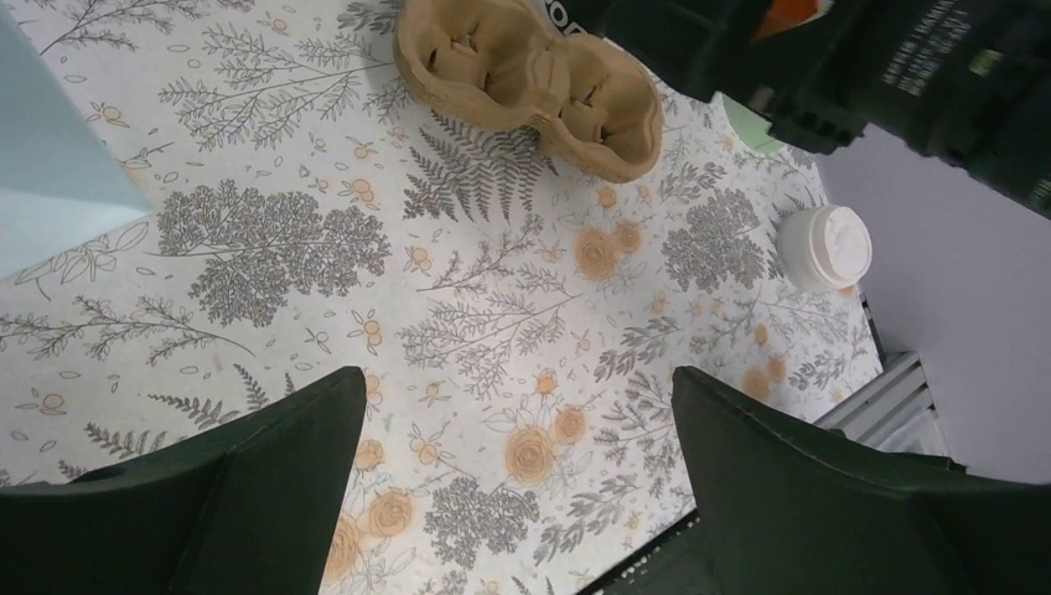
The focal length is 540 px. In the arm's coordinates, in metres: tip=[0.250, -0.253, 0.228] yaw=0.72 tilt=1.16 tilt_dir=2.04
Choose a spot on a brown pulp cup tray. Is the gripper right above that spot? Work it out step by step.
Brown pulp cup tray: pixel (505, 74)
Where the gripper would land: (348, 396)
Error right in the picture ≈ 0.085 m
Error up in the picture ≈ 0.235 m
Picture right, in the arm's axes = (cos(yaw), sin(yaw)) = (cos(0.72), sin(0.72)) = (0.752, 0.659)
Picture up, in the arm's axes = (-sin(yaw), cos(yaw)) = (-0.659, 0.752)
Move = error right × picture right + error up × picture up = 0.085 × (0.752, 0.659) + 0.235 × (-0.659, 0.752) = (-0.091, 0.233) m
Goal = tip + move = (0.250, -0.253) + (-0.091, 0.233) = (0.159, -0.020) m
Distance to move = √((-0.091)² + 0.233²) = 0.250 m
Lined up (within 0.02 m)? 0.250 ≥ 0.02, so no
